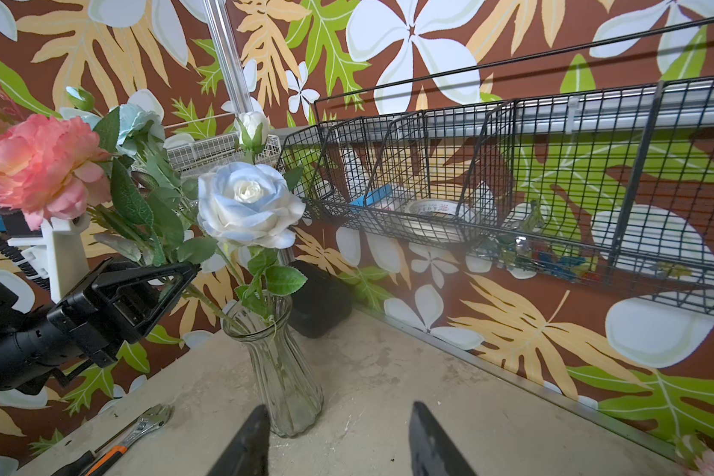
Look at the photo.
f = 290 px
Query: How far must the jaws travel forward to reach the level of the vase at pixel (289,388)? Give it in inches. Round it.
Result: The vase at pixel (289,388): 9 inches.
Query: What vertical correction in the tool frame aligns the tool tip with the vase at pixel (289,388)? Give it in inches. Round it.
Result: It's 10 inches down in the gripper's frame.
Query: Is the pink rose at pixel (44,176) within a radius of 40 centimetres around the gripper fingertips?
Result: Yes.
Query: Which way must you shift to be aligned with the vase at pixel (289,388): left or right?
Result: The answer is left.
